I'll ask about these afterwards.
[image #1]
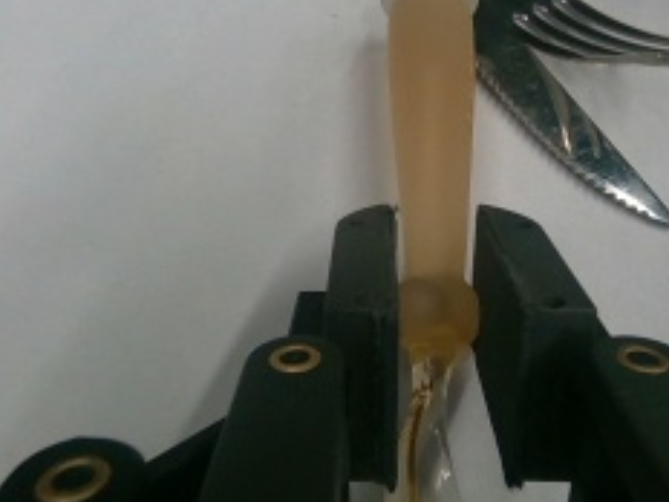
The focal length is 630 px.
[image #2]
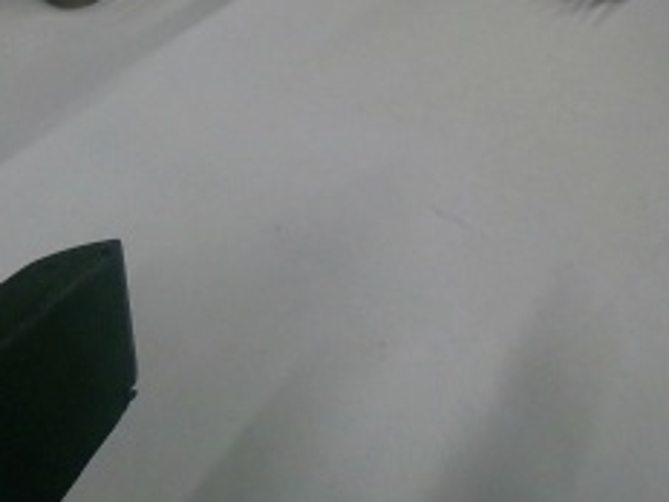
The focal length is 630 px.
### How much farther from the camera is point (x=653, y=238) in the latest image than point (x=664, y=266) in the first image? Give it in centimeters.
4.4 centimeters

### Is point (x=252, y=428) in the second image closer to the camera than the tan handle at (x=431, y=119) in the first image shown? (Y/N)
N

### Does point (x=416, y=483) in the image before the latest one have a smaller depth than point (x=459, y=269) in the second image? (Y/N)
Y

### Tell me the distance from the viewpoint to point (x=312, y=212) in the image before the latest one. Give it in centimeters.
12.6 centimeters

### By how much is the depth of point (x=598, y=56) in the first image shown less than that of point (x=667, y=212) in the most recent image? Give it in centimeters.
3.1 centimeters

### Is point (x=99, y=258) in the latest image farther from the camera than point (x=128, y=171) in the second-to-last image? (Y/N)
N

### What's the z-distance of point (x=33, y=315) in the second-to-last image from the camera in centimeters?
11.6 centimeters

